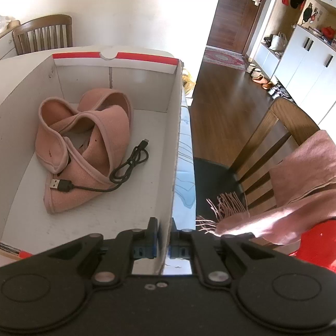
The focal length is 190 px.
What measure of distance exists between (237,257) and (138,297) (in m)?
0.040

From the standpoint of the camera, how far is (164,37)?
1.028 m

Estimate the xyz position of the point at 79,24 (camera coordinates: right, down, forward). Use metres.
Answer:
(-0.545, -0.918, 0.871)

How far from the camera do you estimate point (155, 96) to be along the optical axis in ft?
0.991

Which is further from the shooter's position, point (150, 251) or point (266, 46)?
point (266, 46)

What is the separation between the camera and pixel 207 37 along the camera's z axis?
1.028m

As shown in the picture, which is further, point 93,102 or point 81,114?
point 93,102

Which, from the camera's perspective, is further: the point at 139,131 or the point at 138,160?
the point at 139,131

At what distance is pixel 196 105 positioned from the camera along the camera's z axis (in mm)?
1569

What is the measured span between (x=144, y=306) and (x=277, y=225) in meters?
0.465

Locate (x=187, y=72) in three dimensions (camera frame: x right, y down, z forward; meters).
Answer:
(0.145, -0.684, 1.258)

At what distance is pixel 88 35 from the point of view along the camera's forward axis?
37.50 inches

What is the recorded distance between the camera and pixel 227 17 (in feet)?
6.627

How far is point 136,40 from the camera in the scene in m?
1.038

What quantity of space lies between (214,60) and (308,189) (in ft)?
7.716

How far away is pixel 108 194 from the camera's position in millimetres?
230

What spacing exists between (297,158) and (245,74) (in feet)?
7.433
